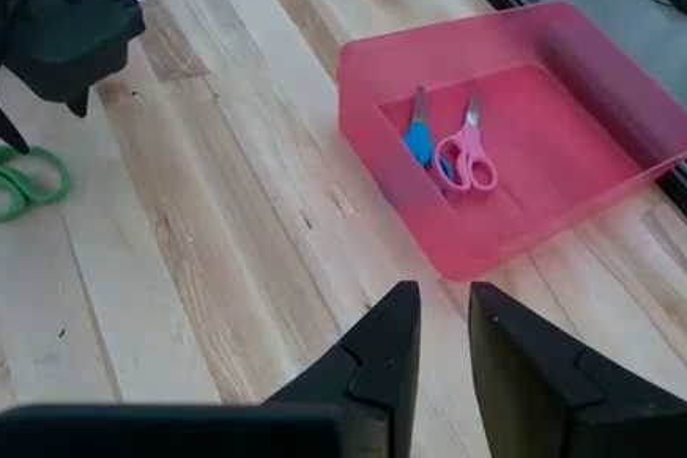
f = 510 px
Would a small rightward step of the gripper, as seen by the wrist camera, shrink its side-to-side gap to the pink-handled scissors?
Yes.

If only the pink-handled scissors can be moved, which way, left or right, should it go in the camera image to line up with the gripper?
Left.

